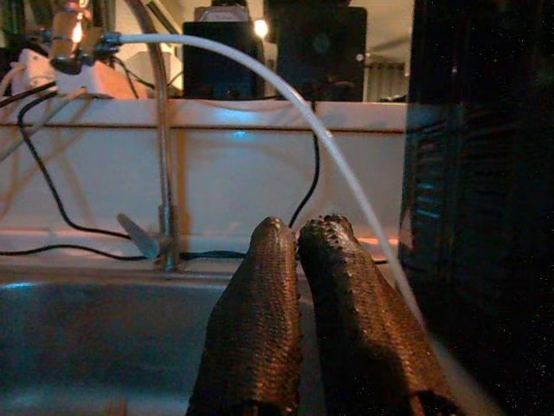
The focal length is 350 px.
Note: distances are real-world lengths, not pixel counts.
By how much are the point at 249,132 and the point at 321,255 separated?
1.421 ft

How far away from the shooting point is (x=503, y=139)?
20.9 centimetres

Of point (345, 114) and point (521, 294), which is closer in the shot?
point (521, 294)

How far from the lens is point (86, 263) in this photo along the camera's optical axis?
49.6 cm

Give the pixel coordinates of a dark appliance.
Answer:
(485, 217)

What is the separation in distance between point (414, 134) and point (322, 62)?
233mm

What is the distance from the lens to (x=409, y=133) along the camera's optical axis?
0.37 m

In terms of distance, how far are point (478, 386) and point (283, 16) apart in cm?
52.3

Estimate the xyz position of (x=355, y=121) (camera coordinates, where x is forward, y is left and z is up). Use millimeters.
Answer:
(473, -106, 111)

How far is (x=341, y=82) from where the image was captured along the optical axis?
516mm

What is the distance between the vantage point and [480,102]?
233mm

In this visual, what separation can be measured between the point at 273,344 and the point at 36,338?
0.51 m

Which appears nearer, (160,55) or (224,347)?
(224,347)

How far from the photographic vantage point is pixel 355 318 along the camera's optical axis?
6.3 centimetres

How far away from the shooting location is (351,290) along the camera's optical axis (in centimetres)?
6.7

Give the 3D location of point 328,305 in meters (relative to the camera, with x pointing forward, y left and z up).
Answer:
(0.070, -0.010, -0.021)

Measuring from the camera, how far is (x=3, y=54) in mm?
546

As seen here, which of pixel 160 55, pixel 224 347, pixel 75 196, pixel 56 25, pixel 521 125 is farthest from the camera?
pixel 75 196
